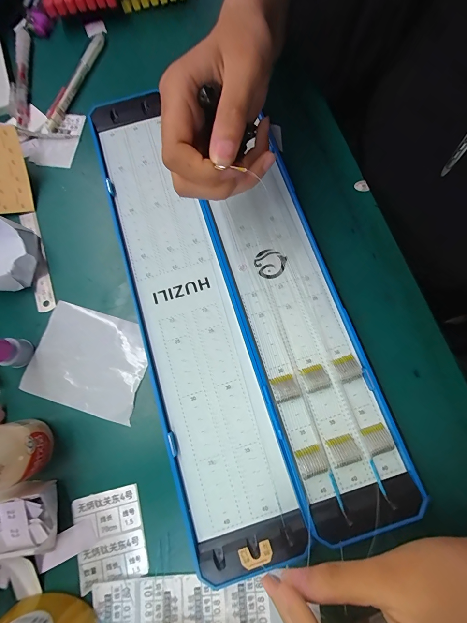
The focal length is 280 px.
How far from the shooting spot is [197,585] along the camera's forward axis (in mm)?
208

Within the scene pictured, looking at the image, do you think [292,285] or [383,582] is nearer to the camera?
[383,582]

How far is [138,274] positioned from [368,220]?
23.1 cm

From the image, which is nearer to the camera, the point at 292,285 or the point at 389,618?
the point at 389,618

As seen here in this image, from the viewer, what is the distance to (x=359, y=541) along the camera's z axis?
7.94 inches

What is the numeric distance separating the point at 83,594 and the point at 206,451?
5.20 inches

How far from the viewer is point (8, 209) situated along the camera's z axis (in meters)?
0.281

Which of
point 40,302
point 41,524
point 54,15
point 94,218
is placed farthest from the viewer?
point 54,15

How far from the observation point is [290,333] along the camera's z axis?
248 millimetres

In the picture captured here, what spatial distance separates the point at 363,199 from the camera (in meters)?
0.285

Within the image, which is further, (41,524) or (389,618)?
(41,524)

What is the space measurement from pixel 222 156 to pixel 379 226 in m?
0.182

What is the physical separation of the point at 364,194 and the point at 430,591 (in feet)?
0.987

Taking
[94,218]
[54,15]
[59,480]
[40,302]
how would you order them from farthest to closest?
1. [54,15]
2. [94,218]
3. [40,302]
4. [59,480]

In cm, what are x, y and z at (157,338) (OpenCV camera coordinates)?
(-6.7, 2.4, 24.8)

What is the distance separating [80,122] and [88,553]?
410mm

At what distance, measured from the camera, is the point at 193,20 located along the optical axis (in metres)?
0.383

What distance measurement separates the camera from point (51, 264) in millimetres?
292

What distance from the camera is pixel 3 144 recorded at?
0.266 meters

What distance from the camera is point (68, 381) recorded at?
244 mm

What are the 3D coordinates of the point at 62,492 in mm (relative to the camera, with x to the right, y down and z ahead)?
(-136, 144, 224)

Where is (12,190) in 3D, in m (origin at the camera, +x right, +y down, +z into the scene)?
(-0.218, -0.119, 0.278)

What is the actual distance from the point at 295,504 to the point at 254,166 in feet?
0.843
